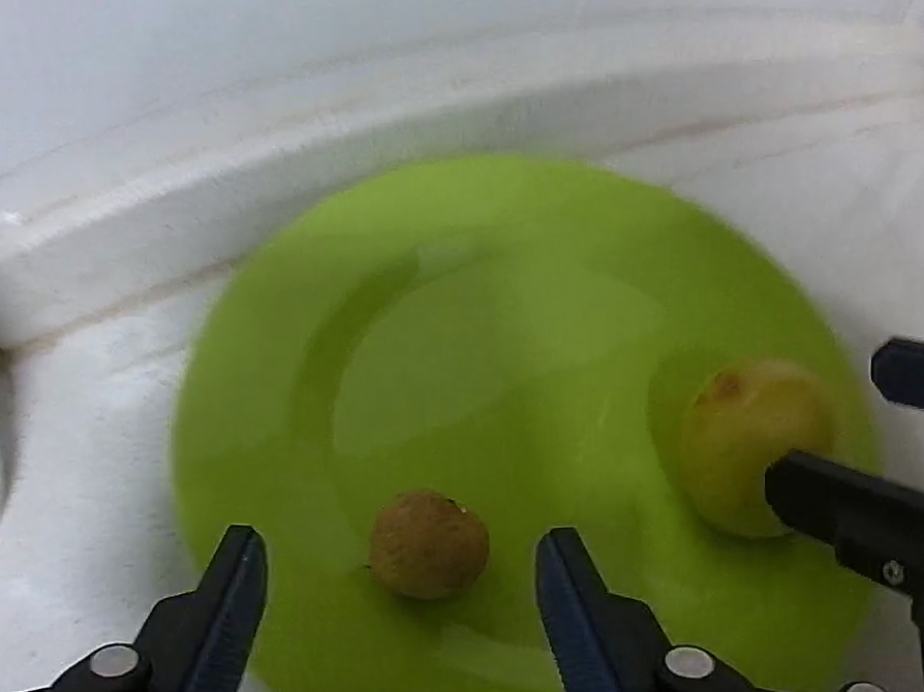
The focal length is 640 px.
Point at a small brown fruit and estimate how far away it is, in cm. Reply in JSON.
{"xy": [430, 542], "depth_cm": 14.5}
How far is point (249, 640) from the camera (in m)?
0.101
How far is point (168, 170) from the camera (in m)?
0.196
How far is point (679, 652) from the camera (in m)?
0.077
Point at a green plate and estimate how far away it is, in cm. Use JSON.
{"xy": [513, 258], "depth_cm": 22.4}
